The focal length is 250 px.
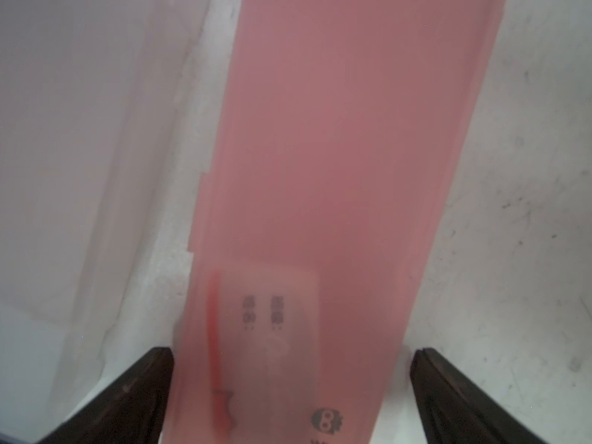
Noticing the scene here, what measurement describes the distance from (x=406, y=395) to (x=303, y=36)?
0.454 feet

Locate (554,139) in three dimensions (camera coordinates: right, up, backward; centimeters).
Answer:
(9.7, 2.9, -9.1)

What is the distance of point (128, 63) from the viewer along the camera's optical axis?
9.0 centimetres

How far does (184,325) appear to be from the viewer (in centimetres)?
10.2

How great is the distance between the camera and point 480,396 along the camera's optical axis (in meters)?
0.07

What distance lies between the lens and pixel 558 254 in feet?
0.31

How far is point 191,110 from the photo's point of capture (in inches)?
3.69

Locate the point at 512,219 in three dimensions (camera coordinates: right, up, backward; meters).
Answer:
(0.084, 0.001, -0.095)

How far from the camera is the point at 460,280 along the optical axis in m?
0.10

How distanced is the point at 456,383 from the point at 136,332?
117mm

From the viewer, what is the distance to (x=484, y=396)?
0.07 metres

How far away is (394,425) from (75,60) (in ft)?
0.59

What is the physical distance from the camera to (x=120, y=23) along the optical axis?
0.09m

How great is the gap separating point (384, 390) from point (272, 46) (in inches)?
5.24
